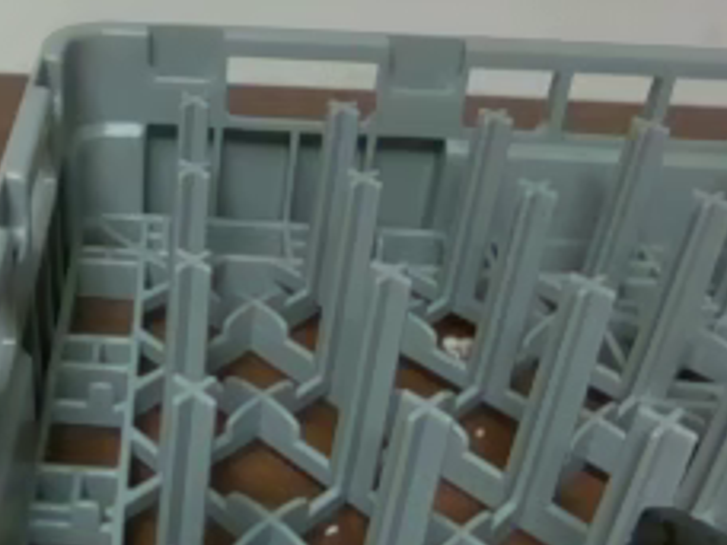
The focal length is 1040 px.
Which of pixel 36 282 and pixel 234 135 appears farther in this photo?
pixel 234 135

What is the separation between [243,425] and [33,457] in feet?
0.224

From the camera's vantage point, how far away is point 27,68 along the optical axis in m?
0.577

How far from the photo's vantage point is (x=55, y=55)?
13.98 inches

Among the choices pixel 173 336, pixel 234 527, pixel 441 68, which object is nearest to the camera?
pixel 234 527

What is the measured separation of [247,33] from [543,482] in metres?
0.192

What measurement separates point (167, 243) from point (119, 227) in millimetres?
23

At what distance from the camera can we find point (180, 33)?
38.8 cm

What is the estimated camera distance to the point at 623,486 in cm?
26.9

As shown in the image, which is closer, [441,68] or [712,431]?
[712,431]

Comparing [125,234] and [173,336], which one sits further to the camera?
[125,234]

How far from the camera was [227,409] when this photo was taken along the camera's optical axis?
34.6 cm

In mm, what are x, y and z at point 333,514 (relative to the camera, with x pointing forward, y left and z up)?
(319, 10, -72)

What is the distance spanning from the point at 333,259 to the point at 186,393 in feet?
0.571

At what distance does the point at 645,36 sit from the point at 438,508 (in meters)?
0.376

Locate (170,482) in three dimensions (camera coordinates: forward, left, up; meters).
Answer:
(0.247, 0.046, -0.050)

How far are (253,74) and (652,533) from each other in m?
0.412

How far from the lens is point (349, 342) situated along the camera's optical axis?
0.369 m

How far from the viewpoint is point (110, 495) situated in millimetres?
304

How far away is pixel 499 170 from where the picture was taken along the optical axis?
0.419 meters

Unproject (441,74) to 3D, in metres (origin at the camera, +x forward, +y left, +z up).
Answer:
(0.409, -0.027, 0.075)

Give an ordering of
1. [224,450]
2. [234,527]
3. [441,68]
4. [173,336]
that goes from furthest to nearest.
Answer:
1. [441,68]
2. [173,336]
3. [224,450]
4. [234,527]

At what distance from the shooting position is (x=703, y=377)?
1.352ft
